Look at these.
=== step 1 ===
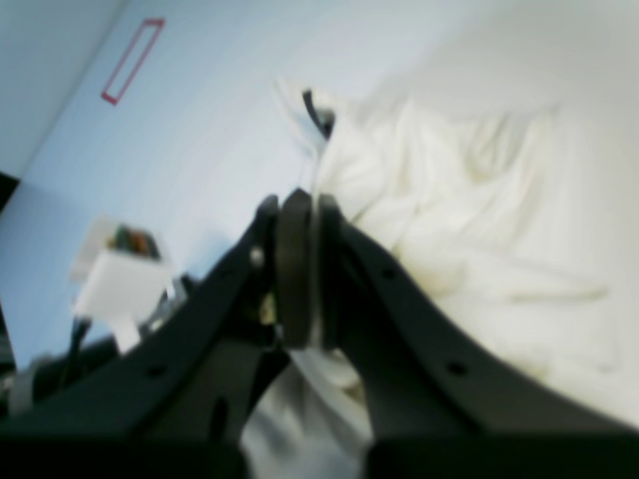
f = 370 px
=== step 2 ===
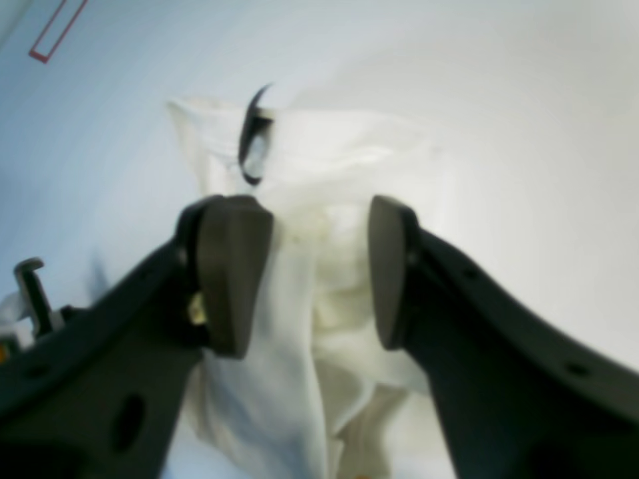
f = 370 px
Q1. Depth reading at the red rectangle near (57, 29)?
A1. Around 57.3 cm

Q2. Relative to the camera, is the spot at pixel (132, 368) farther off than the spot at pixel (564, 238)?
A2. No

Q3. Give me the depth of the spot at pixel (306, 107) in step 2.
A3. Around 29.9 cm

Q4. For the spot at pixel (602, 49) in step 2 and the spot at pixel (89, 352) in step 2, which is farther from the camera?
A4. The spot at pixel (602, 49) in step 2

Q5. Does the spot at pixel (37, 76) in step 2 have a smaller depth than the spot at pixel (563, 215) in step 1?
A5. No

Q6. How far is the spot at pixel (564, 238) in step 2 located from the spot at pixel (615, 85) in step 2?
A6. Around 9.6 cm

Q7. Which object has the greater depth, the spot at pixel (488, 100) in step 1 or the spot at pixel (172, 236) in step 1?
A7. The spot at pixel (172, 236) in step 1

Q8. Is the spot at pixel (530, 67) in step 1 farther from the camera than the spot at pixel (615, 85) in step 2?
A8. Yes

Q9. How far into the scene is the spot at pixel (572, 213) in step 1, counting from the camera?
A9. Around 20.5 cm

